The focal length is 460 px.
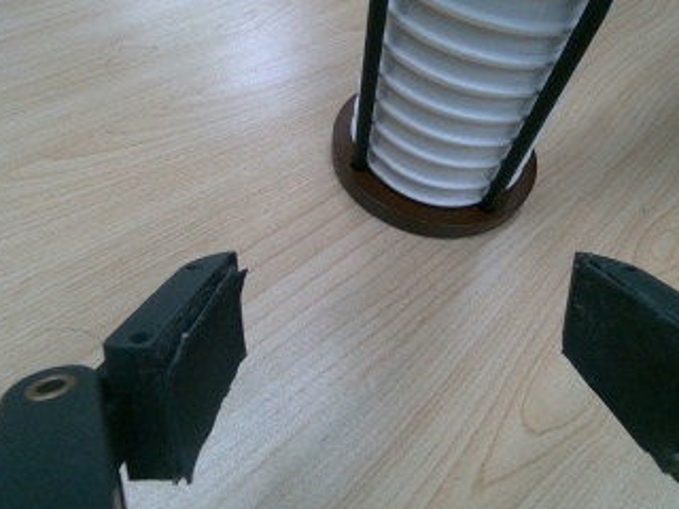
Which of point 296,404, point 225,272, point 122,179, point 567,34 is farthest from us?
point 122,179

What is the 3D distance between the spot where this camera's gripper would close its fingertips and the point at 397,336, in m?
0.081

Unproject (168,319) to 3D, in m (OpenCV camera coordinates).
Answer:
(-0.026, 0.010, 0.072)

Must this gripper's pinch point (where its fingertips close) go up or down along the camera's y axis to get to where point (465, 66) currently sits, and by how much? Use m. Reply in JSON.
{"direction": "up", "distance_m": 0.072}

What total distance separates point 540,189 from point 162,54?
229 mm

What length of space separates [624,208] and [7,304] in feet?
0.952

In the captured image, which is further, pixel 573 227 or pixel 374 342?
pixel 573 227

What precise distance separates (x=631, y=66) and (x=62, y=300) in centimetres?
37.1

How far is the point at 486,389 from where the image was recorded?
0.588 feet

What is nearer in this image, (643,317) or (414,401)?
(643,317)

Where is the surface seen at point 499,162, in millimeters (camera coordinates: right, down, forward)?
(68, -39, 193)

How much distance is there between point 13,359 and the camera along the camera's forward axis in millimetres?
172

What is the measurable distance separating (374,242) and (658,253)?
0.472 ft

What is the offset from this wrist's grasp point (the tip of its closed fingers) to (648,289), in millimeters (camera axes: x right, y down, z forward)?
(36, -2, -42)

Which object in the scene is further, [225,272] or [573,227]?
[573,227]

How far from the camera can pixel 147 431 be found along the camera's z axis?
68mm

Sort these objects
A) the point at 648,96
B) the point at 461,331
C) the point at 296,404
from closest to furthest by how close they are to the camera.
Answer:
the point at 296,404 → the point at 461,331 → the point at 648,96

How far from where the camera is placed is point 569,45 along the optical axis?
143 millimetres

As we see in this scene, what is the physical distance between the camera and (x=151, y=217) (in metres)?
0.211

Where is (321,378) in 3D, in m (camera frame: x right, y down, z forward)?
(-0.007, 0.048, 0.177)

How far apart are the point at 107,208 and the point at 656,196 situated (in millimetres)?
282

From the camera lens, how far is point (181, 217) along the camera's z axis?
0.697ft

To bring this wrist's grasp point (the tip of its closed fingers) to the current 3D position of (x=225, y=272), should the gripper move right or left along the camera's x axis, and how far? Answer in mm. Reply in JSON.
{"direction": "left", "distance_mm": 36}

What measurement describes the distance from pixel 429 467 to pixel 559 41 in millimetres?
151

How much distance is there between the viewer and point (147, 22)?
0.950ft

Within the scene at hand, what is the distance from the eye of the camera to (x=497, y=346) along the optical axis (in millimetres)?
190

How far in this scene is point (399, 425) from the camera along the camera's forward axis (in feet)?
0.557
